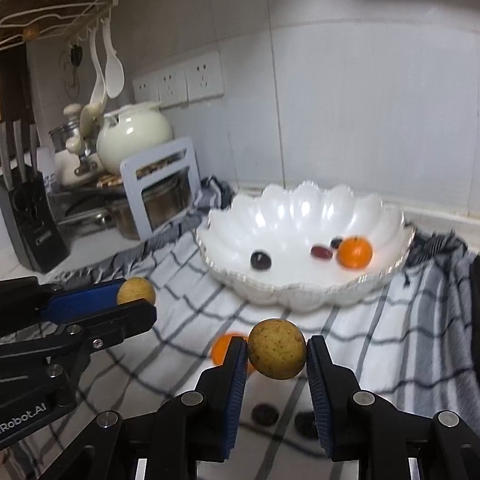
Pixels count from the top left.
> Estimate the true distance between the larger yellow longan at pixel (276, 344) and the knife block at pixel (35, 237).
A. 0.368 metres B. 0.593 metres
B
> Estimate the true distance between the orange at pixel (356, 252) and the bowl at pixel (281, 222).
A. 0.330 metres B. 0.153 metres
B
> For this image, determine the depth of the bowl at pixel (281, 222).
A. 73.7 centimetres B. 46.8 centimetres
B
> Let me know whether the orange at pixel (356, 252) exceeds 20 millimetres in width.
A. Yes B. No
A
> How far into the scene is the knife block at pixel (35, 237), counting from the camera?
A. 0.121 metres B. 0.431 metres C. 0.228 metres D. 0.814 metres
B
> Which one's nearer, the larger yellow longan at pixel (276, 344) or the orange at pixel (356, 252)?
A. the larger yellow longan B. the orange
A
